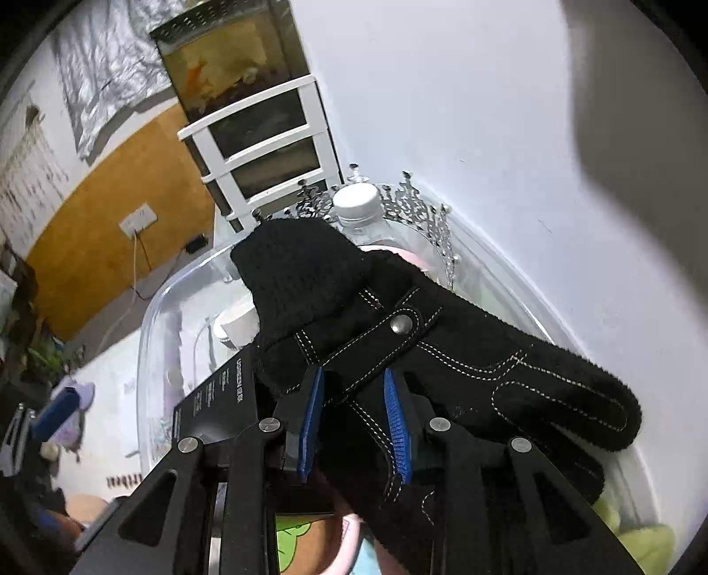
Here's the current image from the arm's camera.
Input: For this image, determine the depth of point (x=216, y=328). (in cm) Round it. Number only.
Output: 20
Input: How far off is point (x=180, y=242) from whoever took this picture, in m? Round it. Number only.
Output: 0.92
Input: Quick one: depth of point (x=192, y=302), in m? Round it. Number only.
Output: 0.21
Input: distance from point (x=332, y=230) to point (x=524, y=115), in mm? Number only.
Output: 122
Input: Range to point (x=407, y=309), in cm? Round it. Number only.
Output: 14
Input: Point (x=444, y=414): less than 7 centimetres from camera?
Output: No
